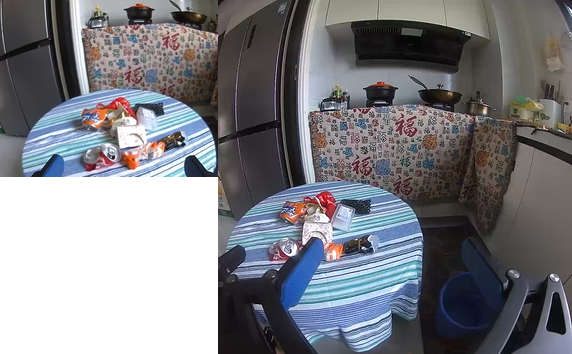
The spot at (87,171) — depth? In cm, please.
31
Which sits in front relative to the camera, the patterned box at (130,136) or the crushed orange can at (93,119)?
patterned box
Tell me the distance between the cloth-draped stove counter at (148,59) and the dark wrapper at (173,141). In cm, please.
63
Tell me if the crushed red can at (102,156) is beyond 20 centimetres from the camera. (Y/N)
Y.
